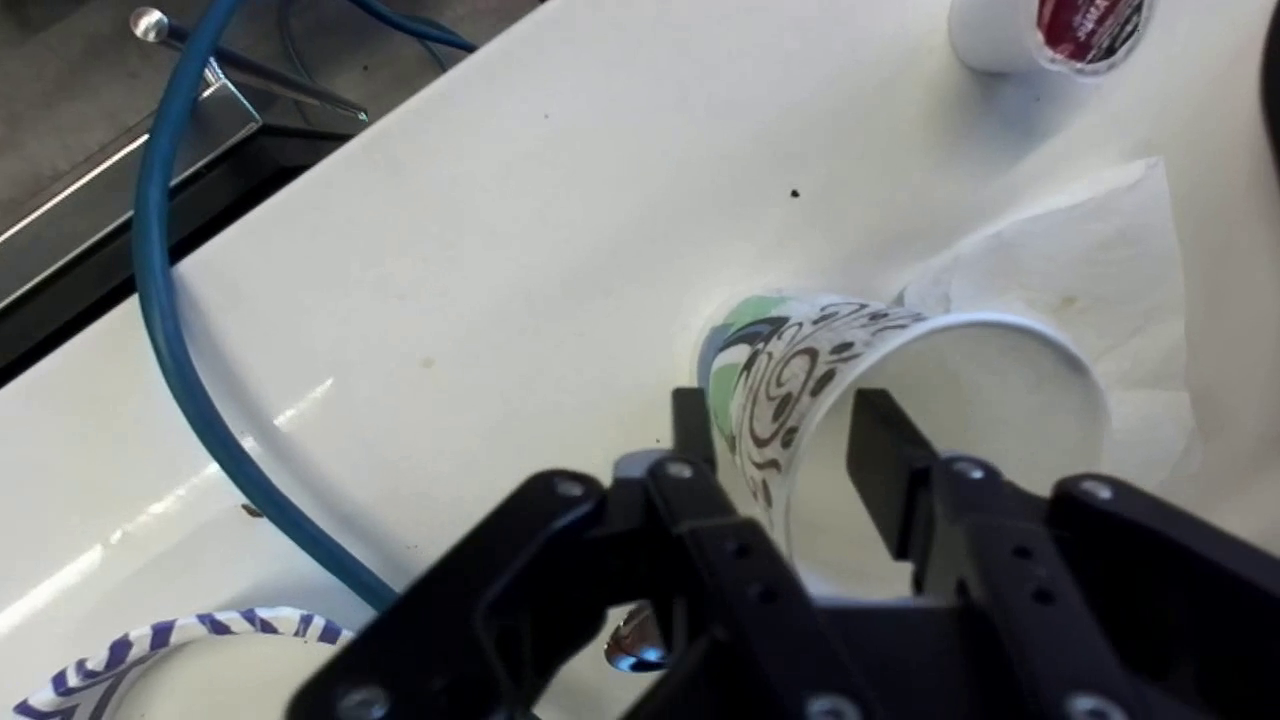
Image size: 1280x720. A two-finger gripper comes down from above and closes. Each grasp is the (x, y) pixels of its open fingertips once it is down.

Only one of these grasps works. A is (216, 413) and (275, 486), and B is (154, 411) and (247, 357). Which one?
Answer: B

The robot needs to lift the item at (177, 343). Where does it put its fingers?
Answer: [[202, 472], [289, 428]]

